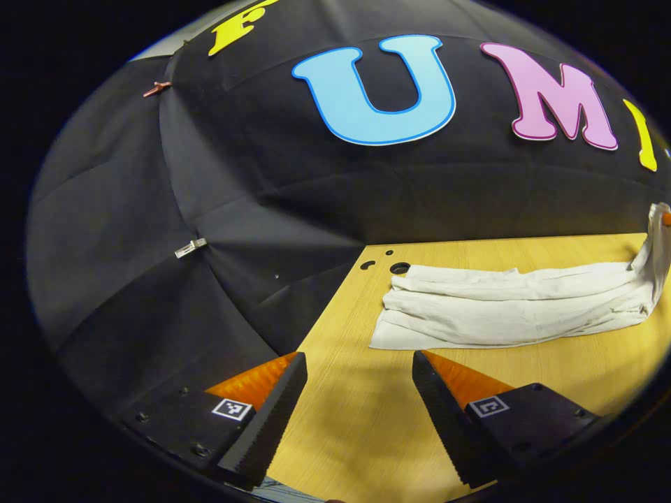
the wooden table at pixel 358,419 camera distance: 22.7 centimeters
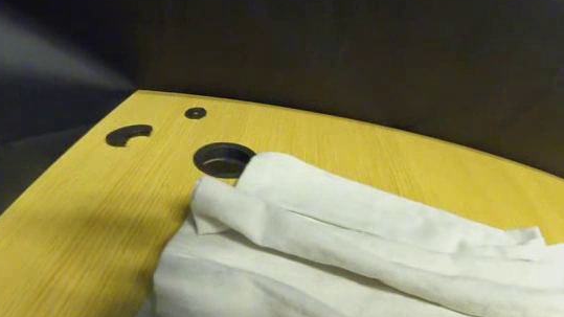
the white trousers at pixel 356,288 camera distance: 16.9 centimeters
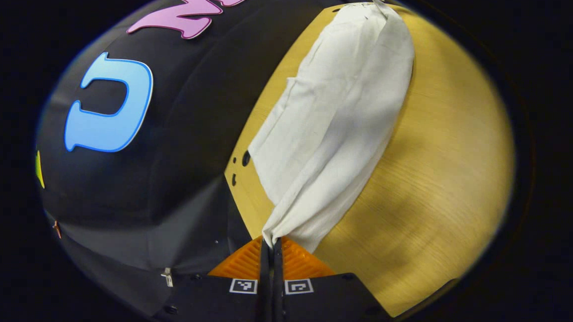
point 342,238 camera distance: 19.2 centimeters
